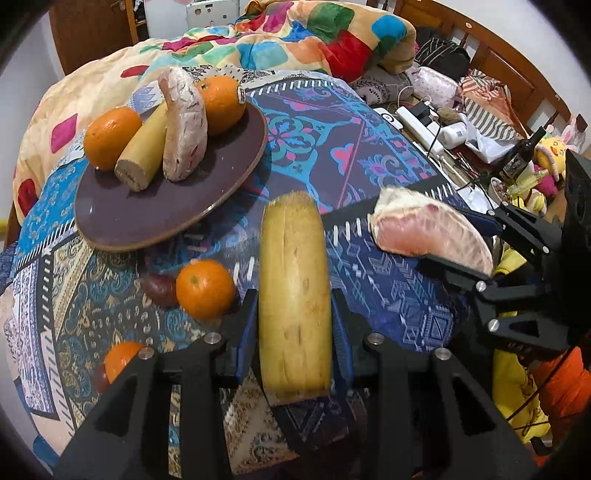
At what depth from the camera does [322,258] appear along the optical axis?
0.110 metres

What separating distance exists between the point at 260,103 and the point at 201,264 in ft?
0.656

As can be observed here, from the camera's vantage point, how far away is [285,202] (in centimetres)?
12.1

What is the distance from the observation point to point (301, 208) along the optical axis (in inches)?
4.67

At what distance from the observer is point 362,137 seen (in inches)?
8.00

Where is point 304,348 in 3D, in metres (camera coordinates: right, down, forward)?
(0.003, 0.045, 0.086)

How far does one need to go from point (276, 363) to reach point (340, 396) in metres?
0.048

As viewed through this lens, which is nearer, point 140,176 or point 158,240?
point 158,240

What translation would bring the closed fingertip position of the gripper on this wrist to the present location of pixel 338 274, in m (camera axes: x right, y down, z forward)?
(0.026, -0.013, 0.007)

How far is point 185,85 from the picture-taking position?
0.120 metres

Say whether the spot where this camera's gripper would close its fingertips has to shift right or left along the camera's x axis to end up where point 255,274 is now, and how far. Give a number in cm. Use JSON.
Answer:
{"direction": "left", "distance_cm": 2.4}

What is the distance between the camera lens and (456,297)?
133 millimetres

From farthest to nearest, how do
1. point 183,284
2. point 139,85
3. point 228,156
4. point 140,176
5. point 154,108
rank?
point 139,85 > point 154,108 > point 228,156 > point 140,176 > point 183,284

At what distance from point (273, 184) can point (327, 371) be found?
0.131 meters

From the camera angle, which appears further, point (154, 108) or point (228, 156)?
point (154, 108)

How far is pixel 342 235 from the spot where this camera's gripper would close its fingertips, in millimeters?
53

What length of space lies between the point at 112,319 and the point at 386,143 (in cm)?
28.2

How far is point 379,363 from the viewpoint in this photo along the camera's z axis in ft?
0.210

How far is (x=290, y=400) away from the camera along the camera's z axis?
0.268ft

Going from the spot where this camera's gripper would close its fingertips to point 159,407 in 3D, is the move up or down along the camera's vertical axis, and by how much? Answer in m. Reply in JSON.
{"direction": "down", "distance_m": 0.019}

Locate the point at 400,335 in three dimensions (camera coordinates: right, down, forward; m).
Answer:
(0.063, 0.059, 0.119)

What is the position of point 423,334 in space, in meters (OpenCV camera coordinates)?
(0.081, 0.061, 0.119)

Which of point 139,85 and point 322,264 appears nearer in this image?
point 322,264

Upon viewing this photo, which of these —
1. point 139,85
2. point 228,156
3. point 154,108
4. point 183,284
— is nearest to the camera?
point 183,284

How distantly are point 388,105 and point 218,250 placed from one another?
0.701 meters

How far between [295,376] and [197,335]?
0.066m

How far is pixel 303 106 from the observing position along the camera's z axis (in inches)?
8.77
